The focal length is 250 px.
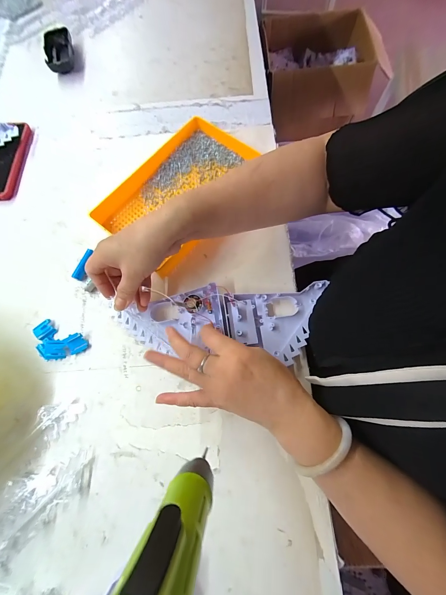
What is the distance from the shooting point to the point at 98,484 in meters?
0.306

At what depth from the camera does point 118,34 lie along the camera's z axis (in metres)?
0.542

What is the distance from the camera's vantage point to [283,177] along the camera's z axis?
28.0 cm

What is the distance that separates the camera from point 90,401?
1.091 feet

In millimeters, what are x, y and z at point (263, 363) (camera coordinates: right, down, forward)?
(42, 68, 263)

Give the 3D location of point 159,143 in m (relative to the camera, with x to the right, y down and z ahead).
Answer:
(-0.115, -0.281, 0.466)

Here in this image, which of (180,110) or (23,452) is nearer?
(23,452)

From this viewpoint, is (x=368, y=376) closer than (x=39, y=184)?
Yes

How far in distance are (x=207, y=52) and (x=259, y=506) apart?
783 millimetres

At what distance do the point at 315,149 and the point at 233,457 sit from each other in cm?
37.1

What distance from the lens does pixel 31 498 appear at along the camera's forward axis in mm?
300

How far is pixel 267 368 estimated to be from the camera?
26.1cm

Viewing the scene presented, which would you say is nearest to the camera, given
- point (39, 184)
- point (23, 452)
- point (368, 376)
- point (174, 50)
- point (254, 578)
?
point (368, 376)

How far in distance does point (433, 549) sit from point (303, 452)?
0.380ft

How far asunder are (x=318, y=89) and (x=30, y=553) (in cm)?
149.1

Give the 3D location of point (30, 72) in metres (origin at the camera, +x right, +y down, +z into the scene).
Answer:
(-0.400, -0.466, 0.528)

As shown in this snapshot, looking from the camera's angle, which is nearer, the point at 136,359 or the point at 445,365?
the point at 445,365

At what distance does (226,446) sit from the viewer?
0.312 m

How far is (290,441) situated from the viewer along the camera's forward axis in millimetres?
253

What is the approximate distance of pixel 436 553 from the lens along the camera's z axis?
0.207 m

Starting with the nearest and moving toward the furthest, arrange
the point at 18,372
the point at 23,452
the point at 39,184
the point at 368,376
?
the point at 368,376
the point at 23,452
the point at 18,372
the point at 39,184

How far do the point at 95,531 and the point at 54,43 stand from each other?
0.856 metres

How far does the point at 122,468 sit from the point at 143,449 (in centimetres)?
3.1
